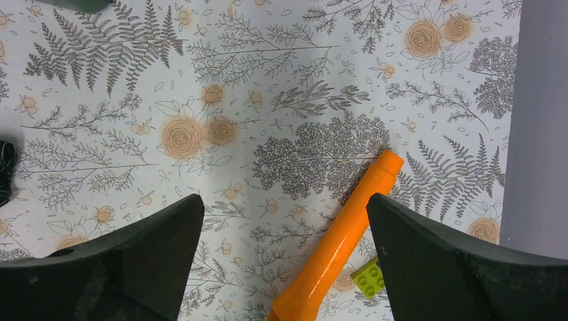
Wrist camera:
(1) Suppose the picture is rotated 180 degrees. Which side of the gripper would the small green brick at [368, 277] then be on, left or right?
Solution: Left
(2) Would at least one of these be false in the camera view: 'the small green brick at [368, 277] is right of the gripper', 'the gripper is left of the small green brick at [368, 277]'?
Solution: No
